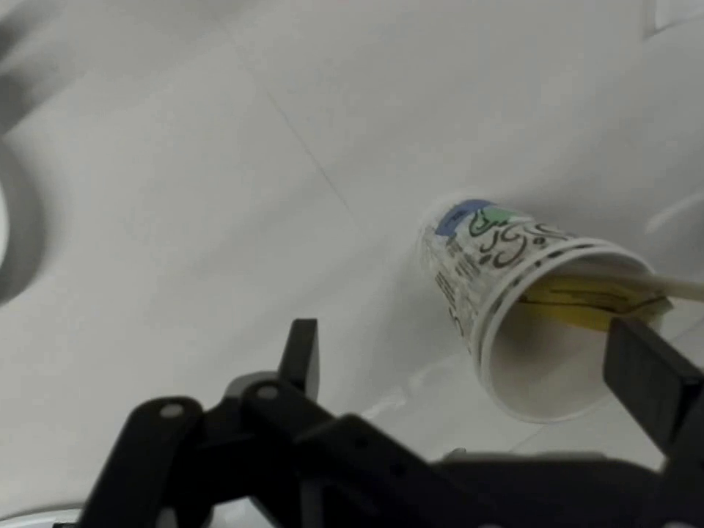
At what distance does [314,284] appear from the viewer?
1.092 ft

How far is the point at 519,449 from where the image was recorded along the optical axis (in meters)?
0.445

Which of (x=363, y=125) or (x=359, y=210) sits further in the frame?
(x=359, y=210)

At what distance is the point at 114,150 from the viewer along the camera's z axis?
0.274m

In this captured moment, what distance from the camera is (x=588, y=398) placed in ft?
0.858

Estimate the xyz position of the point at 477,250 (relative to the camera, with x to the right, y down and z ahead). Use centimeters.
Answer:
(6.2, -0.7, 26.6)

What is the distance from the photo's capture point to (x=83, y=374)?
12.61 inches

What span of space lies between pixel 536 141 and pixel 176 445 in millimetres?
295

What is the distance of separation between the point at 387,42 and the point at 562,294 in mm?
158

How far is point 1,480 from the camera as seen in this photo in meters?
0.338

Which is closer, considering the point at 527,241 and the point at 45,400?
the point at 527,241

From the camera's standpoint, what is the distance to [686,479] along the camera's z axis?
0.079 metres

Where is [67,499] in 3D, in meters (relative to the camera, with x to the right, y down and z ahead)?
(-0.185, 0.153, 0.354)

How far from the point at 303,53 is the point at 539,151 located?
0.516ft

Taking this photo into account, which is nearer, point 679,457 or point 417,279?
point 679,457

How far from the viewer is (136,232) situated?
0.964 ft

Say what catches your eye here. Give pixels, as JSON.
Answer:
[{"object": "yellowish strip", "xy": [699, 291]}]

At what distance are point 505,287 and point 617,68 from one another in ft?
0.612
